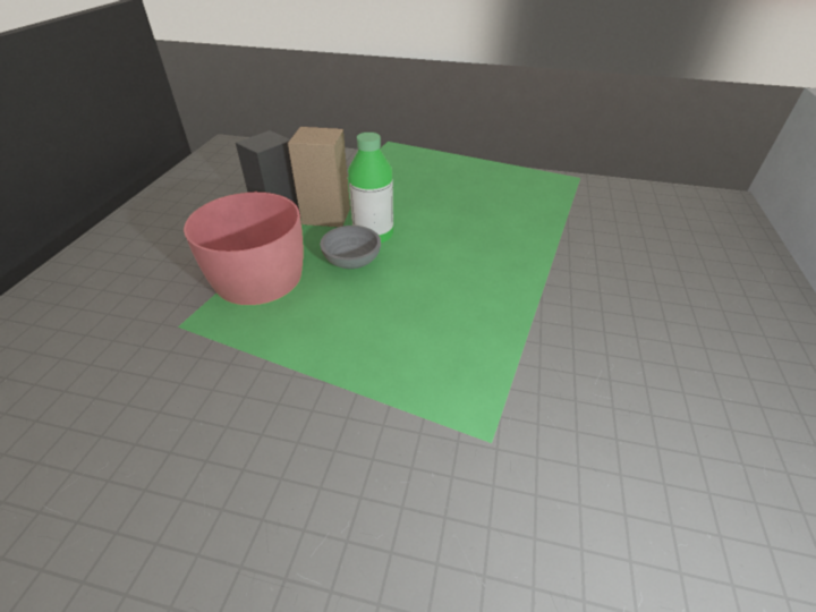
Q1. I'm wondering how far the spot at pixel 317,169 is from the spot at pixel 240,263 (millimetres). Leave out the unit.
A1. 202

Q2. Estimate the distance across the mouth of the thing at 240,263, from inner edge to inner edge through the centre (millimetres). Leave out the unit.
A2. 131

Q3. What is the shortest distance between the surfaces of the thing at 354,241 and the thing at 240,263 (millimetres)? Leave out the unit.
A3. 23

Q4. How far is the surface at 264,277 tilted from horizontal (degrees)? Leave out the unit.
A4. 84

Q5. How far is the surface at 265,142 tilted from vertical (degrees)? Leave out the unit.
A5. 89

